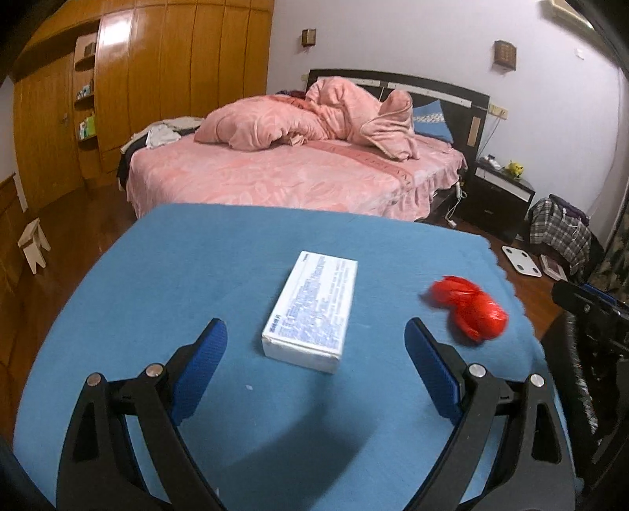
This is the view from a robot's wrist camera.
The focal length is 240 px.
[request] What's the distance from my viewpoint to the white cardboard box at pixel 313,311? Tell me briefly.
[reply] 18 centimetres or so.
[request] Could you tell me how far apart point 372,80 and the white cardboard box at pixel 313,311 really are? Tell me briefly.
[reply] Approximately 247 centimetres.
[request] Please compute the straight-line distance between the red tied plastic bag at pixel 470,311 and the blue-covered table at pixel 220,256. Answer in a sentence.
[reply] It comes to 27 centimetres.
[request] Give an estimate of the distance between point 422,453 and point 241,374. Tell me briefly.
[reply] ~15 centimetres
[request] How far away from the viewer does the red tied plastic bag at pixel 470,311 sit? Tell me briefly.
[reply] Estimated at 19 centimetres.
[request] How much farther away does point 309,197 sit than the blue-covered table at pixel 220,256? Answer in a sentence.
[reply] It's 27 centimetres farther away.
